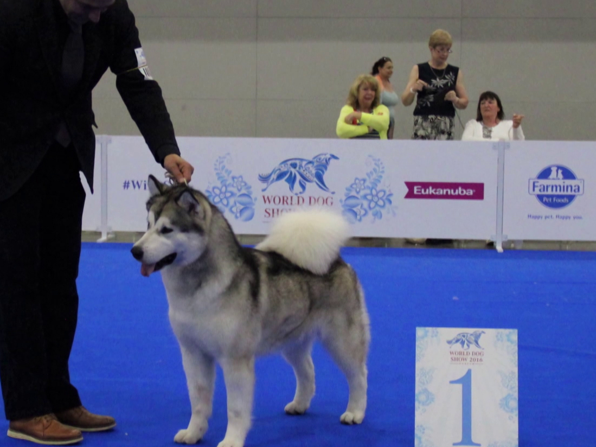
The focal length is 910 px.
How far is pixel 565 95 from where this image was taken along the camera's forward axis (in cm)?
1221

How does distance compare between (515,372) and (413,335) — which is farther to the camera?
(413,335)

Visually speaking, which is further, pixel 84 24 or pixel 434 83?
pixel 434 83

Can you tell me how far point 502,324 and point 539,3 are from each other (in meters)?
7.72

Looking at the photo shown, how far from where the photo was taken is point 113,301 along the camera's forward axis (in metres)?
5.87

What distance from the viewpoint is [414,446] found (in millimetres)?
3281

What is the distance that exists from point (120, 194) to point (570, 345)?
15.8ft

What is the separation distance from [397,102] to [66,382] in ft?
24.0

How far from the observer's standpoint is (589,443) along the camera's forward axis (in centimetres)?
337

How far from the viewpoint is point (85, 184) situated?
26.2 ft

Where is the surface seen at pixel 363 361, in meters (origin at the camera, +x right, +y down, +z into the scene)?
(0.25, 0.54, 3.58)

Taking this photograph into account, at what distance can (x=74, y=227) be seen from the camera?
3375mm

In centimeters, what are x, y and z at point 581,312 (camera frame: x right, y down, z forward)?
(175, 55, 583)

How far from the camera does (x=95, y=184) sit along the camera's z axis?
8372mm

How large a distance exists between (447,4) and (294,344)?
9.35m

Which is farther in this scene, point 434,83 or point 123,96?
point 434,83

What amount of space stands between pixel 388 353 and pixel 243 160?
157 inches

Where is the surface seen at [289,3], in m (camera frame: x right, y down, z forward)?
(-0.12, -2.90, 12.01)

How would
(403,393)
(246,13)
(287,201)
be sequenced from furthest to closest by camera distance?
(246,13), (287,201), (403,393)

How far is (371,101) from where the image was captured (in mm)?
8746

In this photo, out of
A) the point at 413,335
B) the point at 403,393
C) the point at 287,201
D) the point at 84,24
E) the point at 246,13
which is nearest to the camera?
the point at 84,24

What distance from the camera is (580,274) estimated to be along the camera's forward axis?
730 cm

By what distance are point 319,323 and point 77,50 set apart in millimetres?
1351
